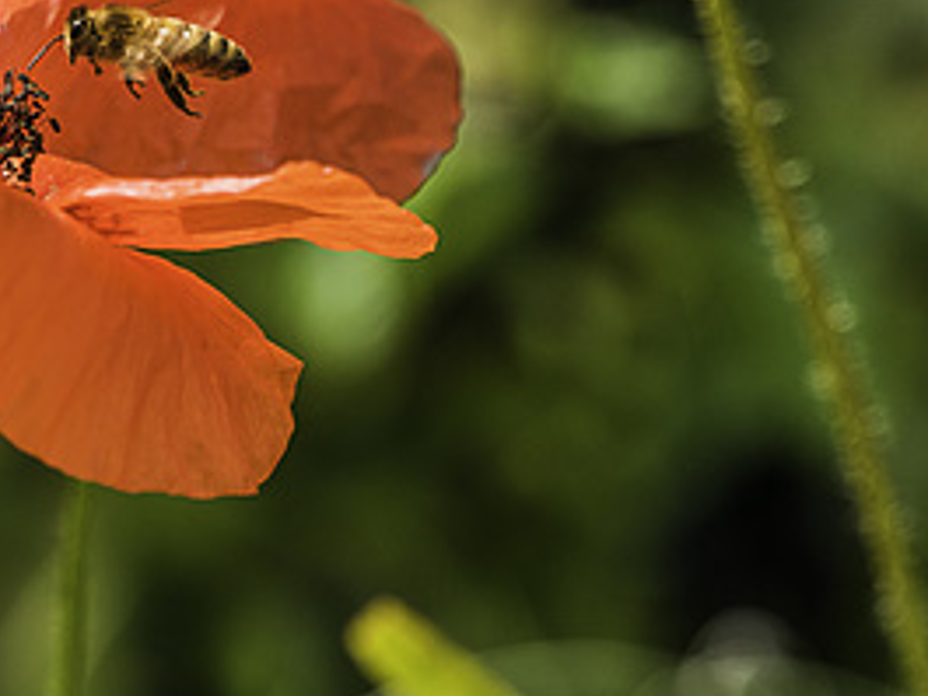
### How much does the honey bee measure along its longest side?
0.6 inches

